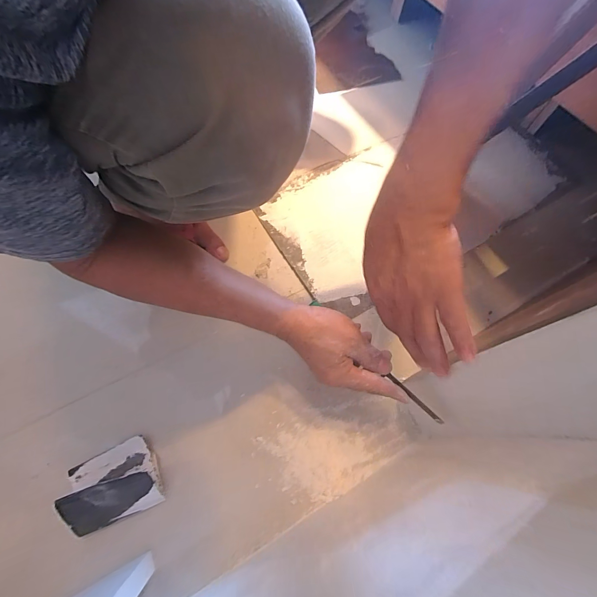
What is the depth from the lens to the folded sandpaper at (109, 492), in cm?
34.7
